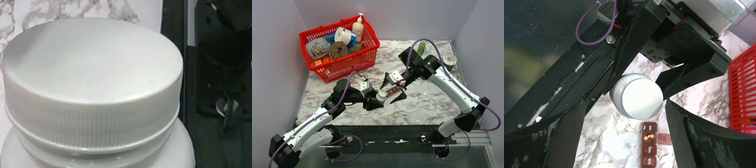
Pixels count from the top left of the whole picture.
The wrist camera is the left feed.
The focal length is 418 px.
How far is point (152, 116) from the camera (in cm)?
8.1
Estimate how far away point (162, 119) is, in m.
0.084
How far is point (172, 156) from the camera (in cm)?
9.7
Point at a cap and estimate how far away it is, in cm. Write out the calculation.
Pixel: (90, 84)
Edge pixels: (4, 85), (181, 85)
Apparent size = 181 - 4 = 177 px
Actual size ≈ 3.5 cm
Distance = focal length · actual size / apparent size = 418 · 3.5 / 177 = 8.3 cm
